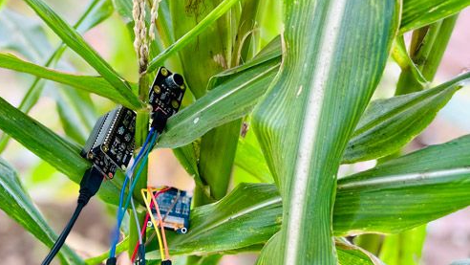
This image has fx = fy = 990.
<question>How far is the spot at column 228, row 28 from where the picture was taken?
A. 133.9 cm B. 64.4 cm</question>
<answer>B</answer>
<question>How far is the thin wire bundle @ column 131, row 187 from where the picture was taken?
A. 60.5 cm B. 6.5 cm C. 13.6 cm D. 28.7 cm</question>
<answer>A</answer>
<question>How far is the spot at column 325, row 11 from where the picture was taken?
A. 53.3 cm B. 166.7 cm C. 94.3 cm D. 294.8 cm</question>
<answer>A</answer>
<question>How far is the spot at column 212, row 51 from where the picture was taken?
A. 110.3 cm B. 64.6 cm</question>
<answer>B</answer>
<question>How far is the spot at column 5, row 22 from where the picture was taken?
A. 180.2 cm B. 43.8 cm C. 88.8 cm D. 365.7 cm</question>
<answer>C</answer>
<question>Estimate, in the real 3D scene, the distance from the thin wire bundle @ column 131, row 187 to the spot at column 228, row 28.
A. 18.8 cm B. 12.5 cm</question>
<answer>B</answer>
